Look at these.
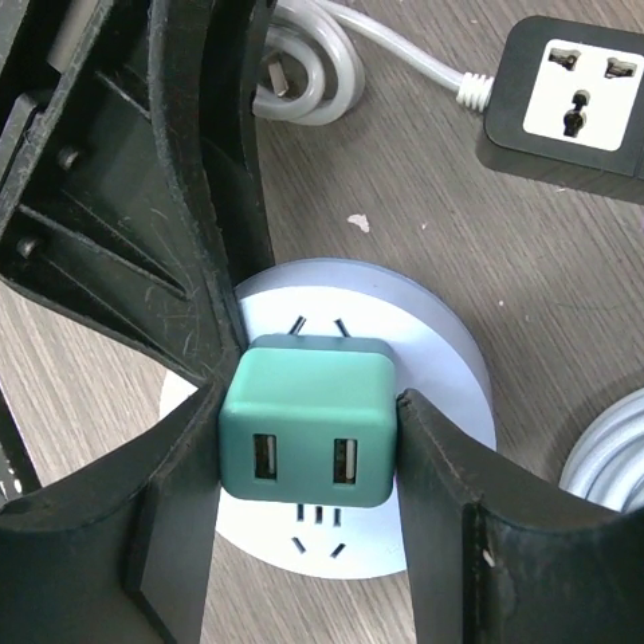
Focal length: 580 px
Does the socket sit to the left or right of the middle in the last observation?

Right.

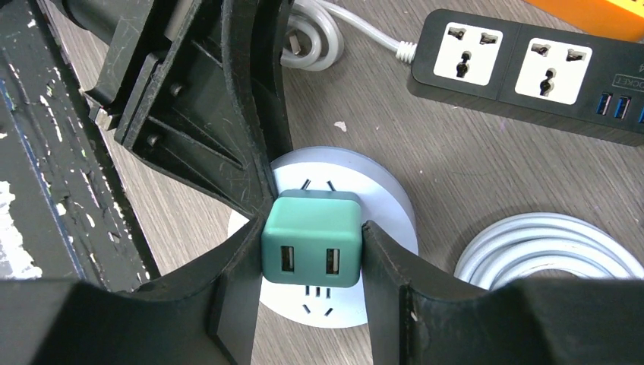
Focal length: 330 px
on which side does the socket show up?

Right.

